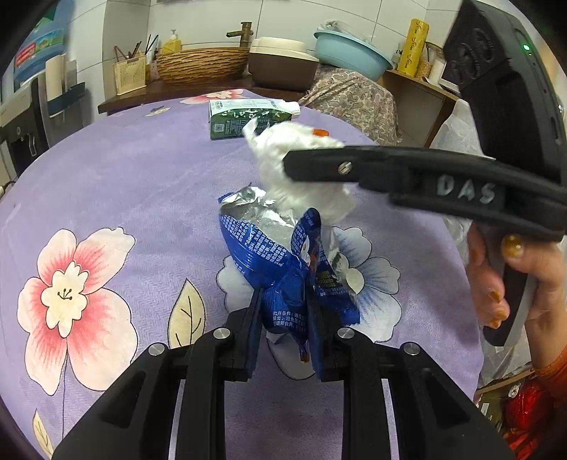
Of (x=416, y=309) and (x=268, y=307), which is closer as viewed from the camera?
(x=268, y=307)

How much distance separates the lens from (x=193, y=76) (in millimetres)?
547

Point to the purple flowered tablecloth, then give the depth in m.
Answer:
(142, 177), 0.197 m

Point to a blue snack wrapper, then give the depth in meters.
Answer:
[262,244], 0.116 meters

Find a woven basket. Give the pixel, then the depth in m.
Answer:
(202, 64), 0.512 m

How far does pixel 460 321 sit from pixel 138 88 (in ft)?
3.761

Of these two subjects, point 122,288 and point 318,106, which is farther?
point 318,106

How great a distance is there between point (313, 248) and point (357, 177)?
0.171ft

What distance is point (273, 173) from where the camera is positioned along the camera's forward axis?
4.94 inches

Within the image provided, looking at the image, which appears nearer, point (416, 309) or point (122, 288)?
point (122, 288)

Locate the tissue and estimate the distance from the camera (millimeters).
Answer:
(294, 145), 116 millimeters

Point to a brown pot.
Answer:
(280,64)

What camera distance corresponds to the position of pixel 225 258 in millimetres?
156

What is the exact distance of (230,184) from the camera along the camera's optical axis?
0.211 meters

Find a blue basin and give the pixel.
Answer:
(351,53)

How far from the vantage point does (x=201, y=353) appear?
64 mm

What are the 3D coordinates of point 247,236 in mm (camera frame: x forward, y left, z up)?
(117, 20, 1)

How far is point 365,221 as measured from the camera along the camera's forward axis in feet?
0.690

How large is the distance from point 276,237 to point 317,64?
72.3 centimetres

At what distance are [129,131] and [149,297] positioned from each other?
0.285 metres

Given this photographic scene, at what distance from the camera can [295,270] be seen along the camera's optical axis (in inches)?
4.52

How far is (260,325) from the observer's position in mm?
94

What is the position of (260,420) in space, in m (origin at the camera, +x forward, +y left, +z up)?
(0.090, 0.014, -0.102)
